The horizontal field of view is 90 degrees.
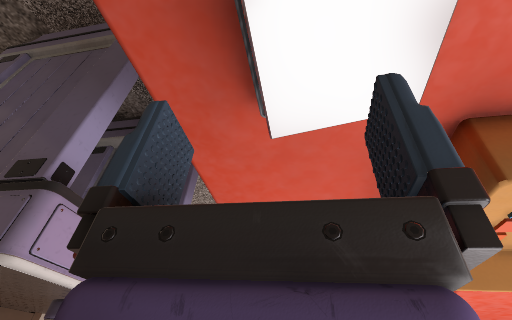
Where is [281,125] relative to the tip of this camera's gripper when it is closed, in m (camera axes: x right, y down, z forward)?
(0.025, -0.022, 0.188)

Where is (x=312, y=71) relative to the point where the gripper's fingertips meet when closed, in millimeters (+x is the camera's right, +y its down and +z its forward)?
(52, -71, 136)

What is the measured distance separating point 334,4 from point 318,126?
140 millimetres

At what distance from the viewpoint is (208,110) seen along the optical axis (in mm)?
420

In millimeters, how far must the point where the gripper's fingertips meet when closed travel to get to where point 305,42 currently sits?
149

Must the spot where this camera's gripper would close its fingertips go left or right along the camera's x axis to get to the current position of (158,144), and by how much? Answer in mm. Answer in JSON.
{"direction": "left", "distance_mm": 50}

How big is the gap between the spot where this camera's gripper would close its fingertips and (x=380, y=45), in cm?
19.1

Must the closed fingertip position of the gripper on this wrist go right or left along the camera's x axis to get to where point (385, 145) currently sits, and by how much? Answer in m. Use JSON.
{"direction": "right", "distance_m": 0.043}

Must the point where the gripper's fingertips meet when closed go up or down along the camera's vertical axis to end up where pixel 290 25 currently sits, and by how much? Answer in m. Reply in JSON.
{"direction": "up", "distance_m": 0.099}

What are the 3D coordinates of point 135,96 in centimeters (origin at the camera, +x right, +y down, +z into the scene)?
(-62.4, -32.9, 132.3)

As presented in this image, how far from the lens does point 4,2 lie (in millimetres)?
1004

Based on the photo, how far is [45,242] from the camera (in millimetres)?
433

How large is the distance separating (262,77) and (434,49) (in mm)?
177

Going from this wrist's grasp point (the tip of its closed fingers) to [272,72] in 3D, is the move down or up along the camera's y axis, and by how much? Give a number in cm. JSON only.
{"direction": "up", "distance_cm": 6.9}

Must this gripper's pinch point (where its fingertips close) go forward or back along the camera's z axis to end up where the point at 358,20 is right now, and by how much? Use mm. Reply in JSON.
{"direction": "forward", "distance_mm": 101}

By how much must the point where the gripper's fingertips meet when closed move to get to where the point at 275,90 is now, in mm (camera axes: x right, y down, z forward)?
(14, -55, 149)

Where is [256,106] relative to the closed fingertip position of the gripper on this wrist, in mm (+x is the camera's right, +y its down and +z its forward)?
(-6, -64, 277)

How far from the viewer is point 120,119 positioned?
4.576 ft

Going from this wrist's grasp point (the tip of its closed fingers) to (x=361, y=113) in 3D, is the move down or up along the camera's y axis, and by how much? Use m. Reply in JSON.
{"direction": "up", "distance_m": 0.037}

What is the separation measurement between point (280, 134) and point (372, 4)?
0.164m
